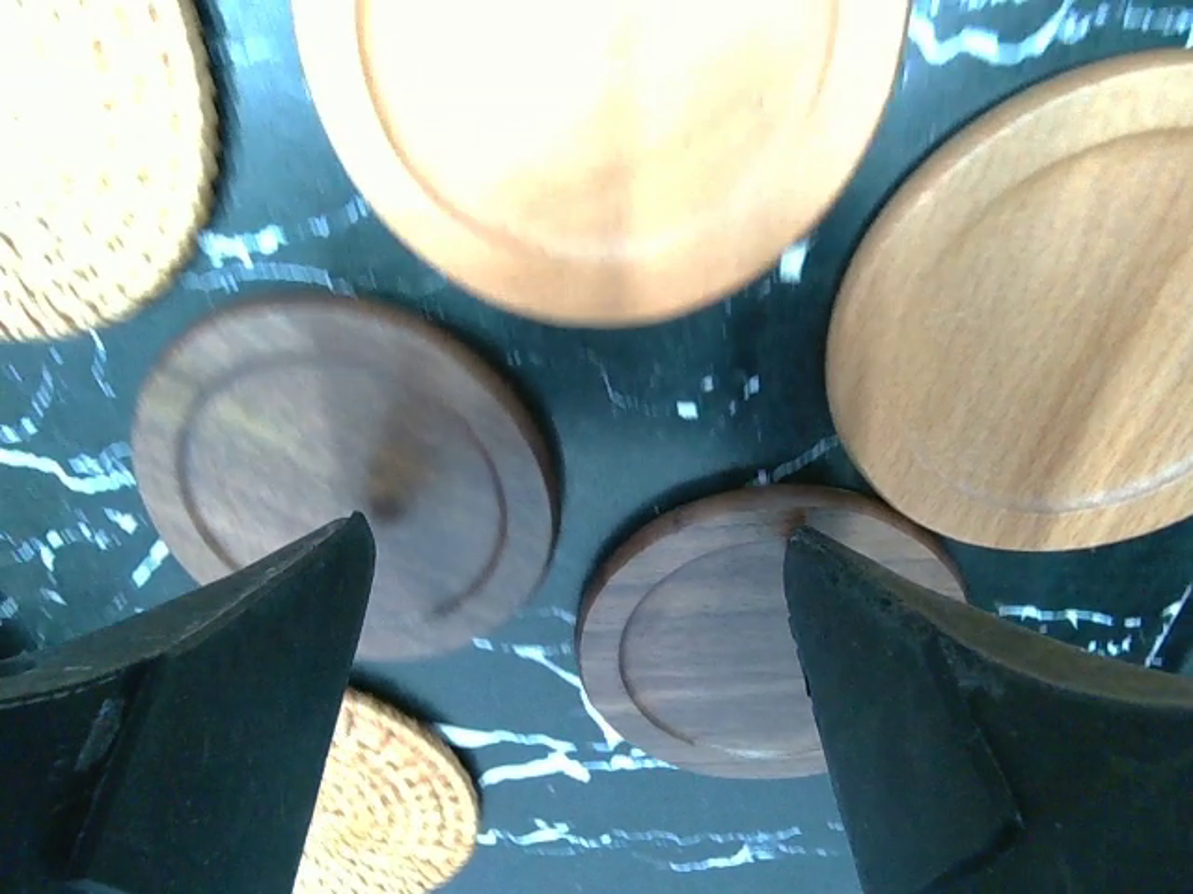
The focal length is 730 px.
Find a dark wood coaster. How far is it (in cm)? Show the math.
Position in the image: (304, 408)
Endpoints: (151, 375), (547, 563)
Size in the image = √((547 - 151)² + (563 - 375)²) = 438 px
Physical size ≈ 8.6 cm
Distance from the camera = focal length × physical size / size in the image = 730 × 8.6 / 438 = 14.3 cm
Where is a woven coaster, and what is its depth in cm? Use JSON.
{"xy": [109, 140], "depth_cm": 11.8}
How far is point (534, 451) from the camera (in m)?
0.142
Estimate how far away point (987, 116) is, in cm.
11.2
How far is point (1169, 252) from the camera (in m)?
0.116
